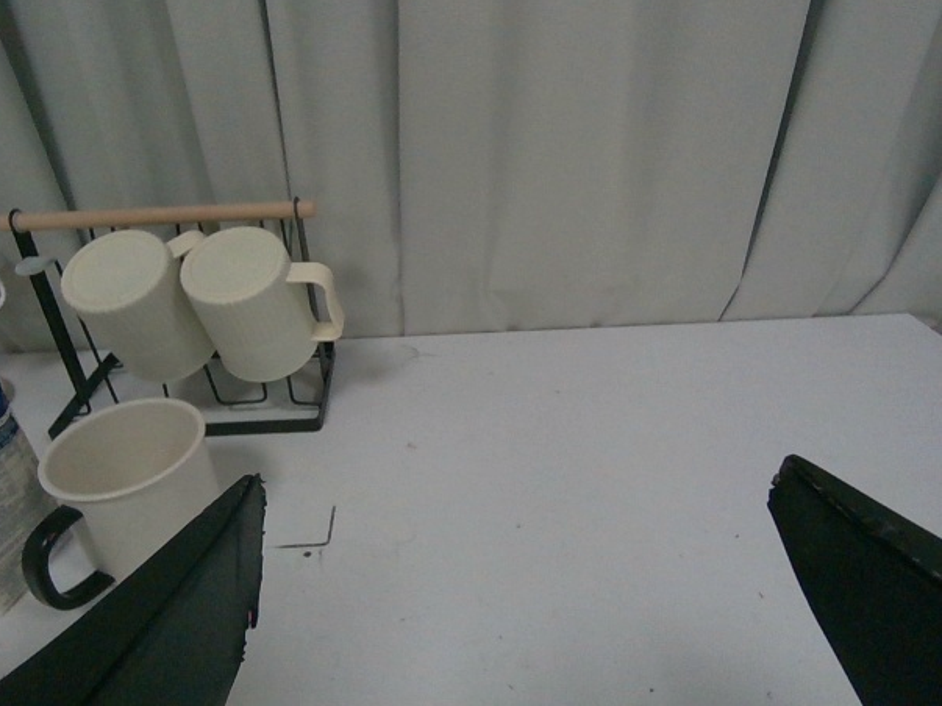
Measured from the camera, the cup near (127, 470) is 424 millimetres away.
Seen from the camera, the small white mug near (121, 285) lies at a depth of 423 millimetres.
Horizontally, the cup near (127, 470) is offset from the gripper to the left.
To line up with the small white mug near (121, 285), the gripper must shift left.
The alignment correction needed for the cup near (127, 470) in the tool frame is 225 millimetres to the left and 221 millimetres down.
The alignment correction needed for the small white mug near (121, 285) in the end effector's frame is 229 millimetres to the left and 110 millimetres down.
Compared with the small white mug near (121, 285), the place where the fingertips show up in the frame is lower.
